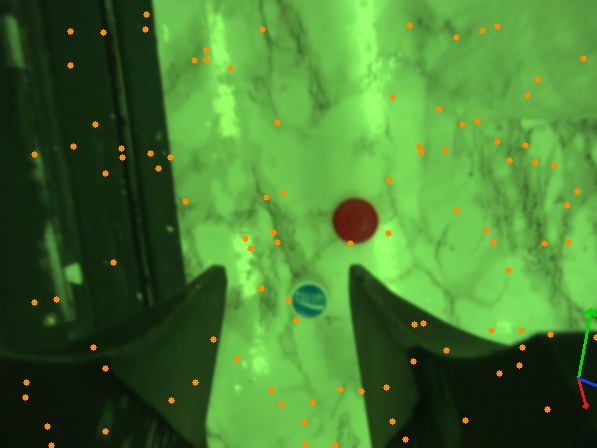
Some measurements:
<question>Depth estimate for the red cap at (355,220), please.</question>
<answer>about 256 mm</answer>
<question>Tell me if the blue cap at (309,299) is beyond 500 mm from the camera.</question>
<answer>no</answer>
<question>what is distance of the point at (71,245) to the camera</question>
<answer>about 283 mm</answer>
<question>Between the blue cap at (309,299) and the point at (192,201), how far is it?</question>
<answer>about 112 mm</answer>
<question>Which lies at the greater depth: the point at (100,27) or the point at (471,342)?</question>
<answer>the point at (100,27)</answer>
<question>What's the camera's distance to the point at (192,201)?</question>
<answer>about 272 mm</answer>
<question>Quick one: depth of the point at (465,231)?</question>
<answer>about 261 mm</answer>
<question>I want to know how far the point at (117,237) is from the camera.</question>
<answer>about 282 mm</answer>
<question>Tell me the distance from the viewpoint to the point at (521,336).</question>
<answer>about 270 mm</answer>
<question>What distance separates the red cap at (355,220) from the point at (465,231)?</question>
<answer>about 80 mm</answer>
